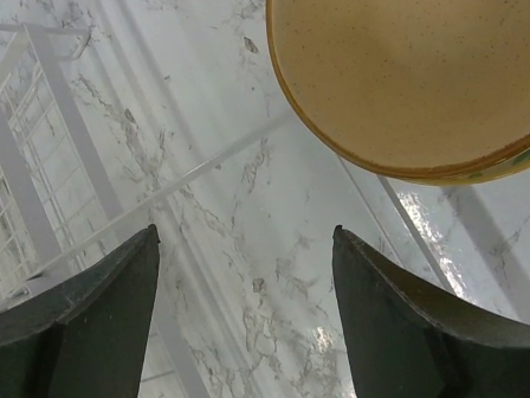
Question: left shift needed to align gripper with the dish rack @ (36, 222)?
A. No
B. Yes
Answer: B

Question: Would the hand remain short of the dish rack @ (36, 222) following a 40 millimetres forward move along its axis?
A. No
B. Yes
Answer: B

